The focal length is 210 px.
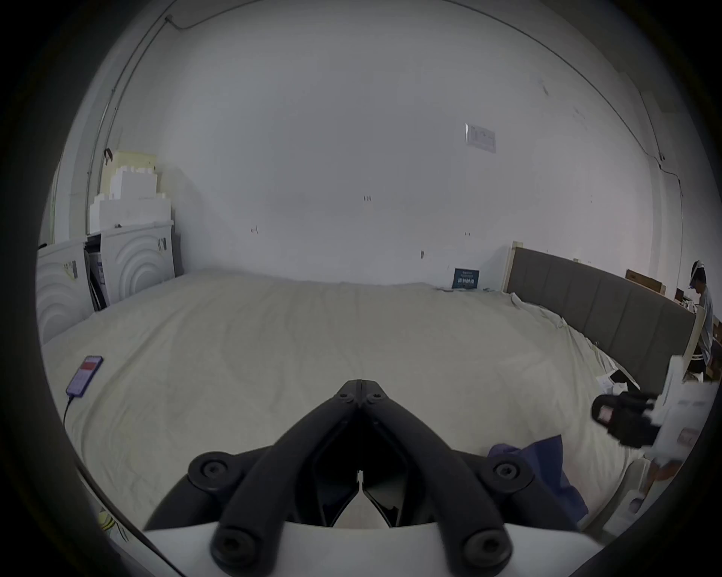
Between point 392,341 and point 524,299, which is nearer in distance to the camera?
point 392,341

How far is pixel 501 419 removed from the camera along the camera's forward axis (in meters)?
0.31

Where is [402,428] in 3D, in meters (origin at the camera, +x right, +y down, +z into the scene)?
(0.015, 0.052, 0.067)

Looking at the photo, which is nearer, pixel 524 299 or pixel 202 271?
pixel 524 299

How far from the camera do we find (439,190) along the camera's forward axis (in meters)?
1.07

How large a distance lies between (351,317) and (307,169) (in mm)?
858

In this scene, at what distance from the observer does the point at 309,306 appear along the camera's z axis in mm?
766

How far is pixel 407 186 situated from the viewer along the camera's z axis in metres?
1.07

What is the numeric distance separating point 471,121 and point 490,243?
2.594 ft

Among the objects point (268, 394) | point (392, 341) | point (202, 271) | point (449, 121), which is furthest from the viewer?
point (202, 271)

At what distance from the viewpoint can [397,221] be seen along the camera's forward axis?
3.699 feet

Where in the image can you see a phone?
[83,374]

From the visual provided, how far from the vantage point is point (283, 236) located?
1.14 meters

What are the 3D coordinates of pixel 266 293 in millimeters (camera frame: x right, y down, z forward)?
(-408, 17, 859)

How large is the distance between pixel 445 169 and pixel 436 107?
1.359ft

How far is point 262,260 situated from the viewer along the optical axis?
1.17 metres

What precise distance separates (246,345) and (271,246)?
0.81 meters

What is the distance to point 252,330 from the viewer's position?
55.6cm
